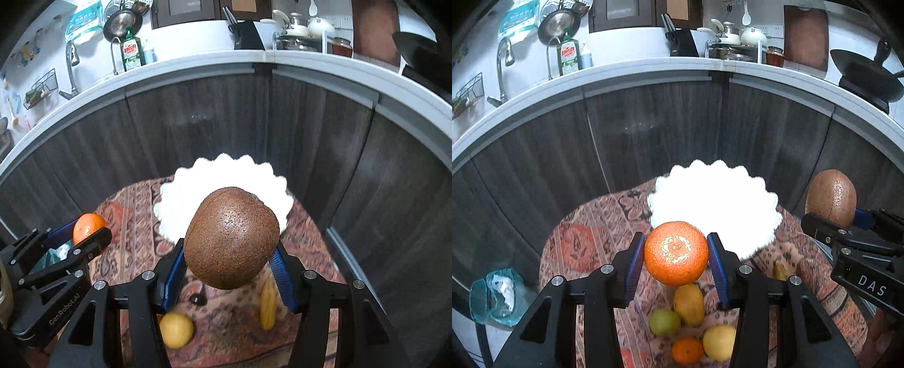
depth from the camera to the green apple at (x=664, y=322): 20.0cm
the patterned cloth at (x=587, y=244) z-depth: 34.3cm
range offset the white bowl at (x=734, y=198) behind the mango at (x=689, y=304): 19.5cm
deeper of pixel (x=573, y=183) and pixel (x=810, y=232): pixel (x=573, y=183)
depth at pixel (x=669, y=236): 10.5cm
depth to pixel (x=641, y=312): 24.1cm
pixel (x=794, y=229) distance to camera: 34.0cm
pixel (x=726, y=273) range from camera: 7.2cm
